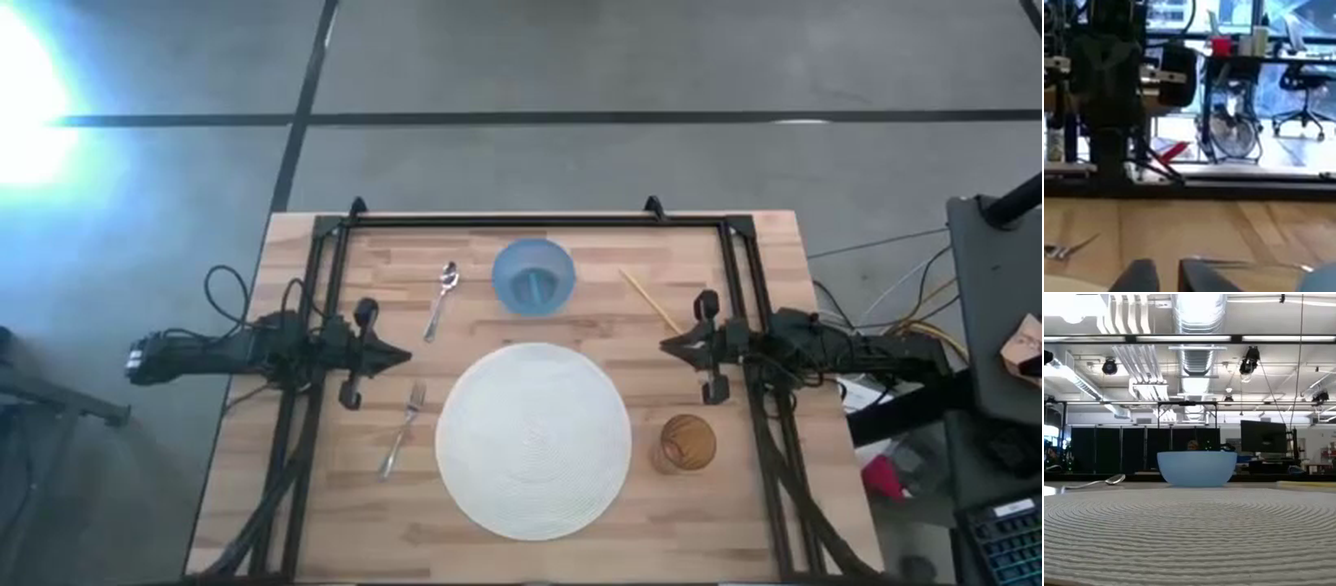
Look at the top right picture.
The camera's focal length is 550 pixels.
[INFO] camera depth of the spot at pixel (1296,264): 2 feet
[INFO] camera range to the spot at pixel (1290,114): 15 feet
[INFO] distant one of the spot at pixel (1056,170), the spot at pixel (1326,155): the spot at pixel (1326,155)
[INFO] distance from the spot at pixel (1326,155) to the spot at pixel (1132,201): 12 feet
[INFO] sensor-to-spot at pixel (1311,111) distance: 15 feet
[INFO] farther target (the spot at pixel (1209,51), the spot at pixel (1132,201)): the spot at pixel (1209,51)
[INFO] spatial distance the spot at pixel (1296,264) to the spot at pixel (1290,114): 13 feet
